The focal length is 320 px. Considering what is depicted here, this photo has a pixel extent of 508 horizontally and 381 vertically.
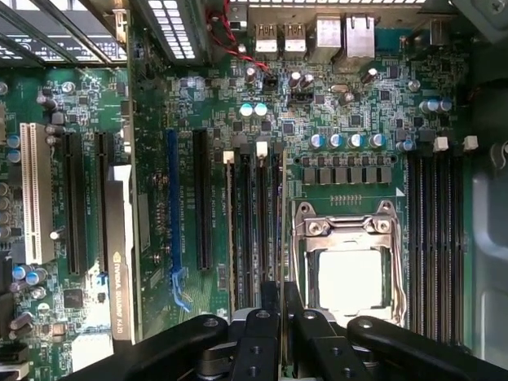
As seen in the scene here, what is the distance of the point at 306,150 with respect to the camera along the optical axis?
215 millimetres

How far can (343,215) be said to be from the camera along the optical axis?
21.5 centimetres

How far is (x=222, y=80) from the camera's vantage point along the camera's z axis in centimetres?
21.1

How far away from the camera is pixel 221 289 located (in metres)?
0.213

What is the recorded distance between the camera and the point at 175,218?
8.25 inches

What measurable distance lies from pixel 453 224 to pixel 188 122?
0.194 meters

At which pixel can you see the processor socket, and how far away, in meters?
(350, 271), 0.210 meters

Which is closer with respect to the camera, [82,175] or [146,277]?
[146,277]

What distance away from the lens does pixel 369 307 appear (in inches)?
8.35

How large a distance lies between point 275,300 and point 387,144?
14.4 cm

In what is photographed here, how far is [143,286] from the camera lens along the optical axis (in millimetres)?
145

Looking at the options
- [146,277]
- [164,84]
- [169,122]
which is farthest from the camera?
[169,122]

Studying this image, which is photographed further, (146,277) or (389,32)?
(389,32)

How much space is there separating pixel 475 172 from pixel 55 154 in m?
0.281

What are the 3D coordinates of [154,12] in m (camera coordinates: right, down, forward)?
(-0.044, -0.079, 0.143)

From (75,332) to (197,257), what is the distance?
95mm

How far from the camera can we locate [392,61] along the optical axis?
0.217 metres

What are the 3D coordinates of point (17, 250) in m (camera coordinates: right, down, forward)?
(-0.150, 0.038, 0.201)

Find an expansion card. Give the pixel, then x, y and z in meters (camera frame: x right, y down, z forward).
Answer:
(117, 255), at (-0.060, 0.029, 0.141)
